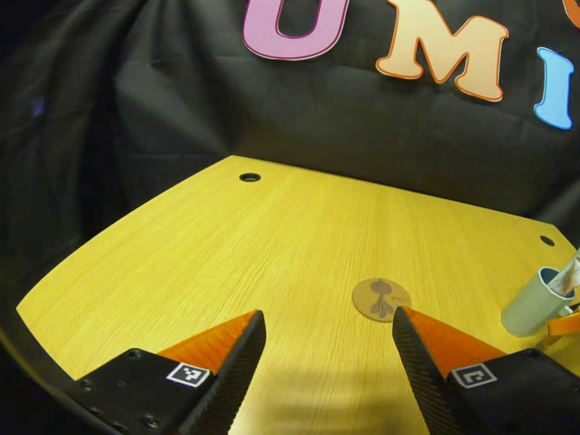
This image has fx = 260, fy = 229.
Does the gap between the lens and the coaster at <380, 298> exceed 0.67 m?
No.
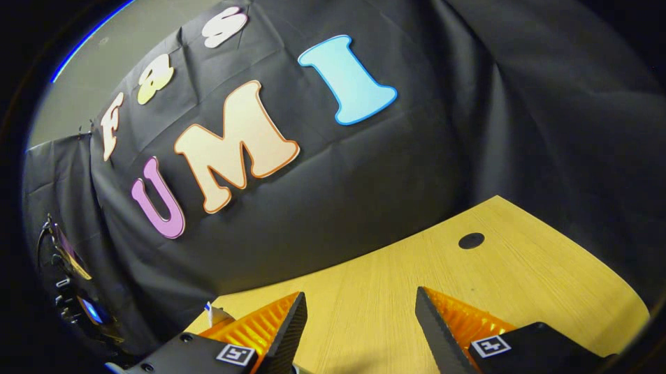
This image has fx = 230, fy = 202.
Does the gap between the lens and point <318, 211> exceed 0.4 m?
Yes.
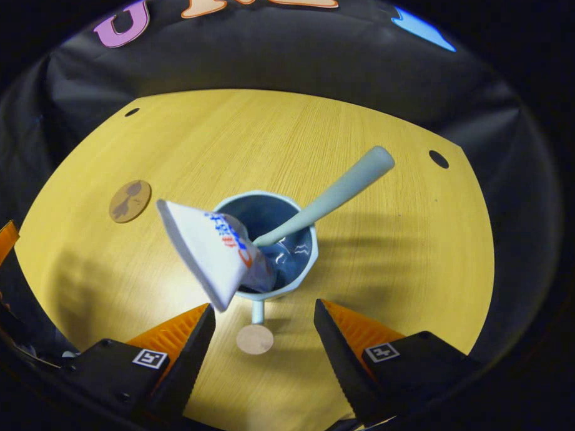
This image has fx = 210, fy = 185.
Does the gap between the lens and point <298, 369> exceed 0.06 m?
Yes.
